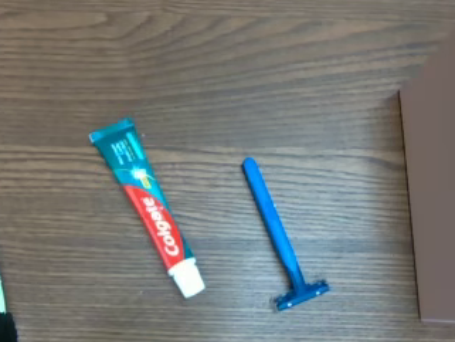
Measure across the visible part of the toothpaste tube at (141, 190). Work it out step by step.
Physical size ≈ 14.4 cm
Edges: (109, 126), (193, 294)
Apparent size = √((193 − 109)² + (294 − 126)²) = 188 px
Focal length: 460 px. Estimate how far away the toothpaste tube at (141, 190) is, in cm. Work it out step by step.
Distance from the camera = focal length × physical size ÷ apparent size = 460 × 14.4 ÷ 188 = 35.2 cm
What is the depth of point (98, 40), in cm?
38.6
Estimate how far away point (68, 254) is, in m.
0.34
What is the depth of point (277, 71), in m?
0.39
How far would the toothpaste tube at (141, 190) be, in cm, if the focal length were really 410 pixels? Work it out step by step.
Distance from the camera = focal length × physical size ÷ apparent size = 410 × 14.4 ÷ 188 = 31.4 cm
